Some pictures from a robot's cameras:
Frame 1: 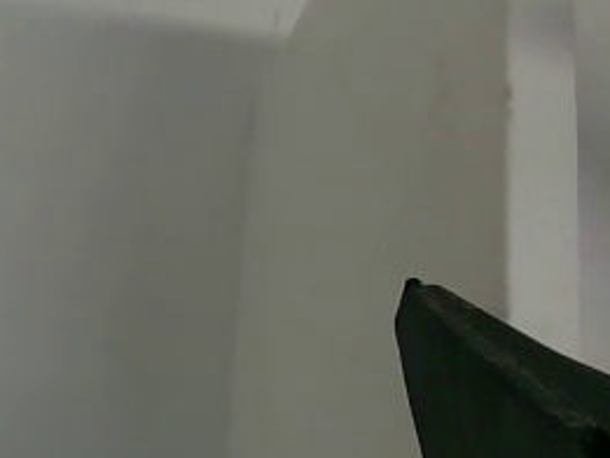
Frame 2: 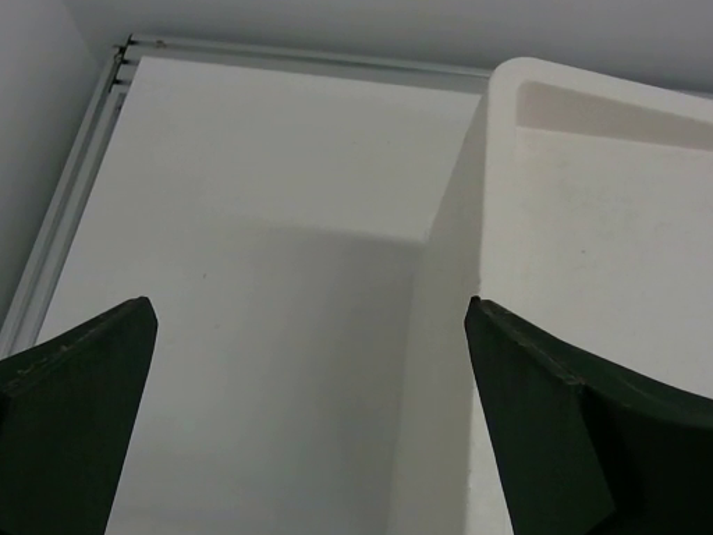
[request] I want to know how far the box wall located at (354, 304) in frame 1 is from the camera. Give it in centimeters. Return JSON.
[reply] {"result_cm": 25}
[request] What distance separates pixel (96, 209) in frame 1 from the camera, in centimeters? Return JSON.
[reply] {"result_cm": 43}
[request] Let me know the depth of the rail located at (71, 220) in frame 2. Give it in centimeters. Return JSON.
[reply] {"result_cm": 54}
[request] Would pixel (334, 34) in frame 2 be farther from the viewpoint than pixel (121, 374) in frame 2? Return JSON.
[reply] {"result": true}
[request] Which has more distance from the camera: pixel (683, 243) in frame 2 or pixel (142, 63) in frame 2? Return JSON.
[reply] {"result": "pixel (142, 63) in frame 2"}
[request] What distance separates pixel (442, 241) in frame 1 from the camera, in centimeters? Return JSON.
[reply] {"result_cm": 19}
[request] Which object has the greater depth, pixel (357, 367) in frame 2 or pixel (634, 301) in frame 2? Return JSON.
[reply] {"result": "pixel (357, 367) in frame 2"}
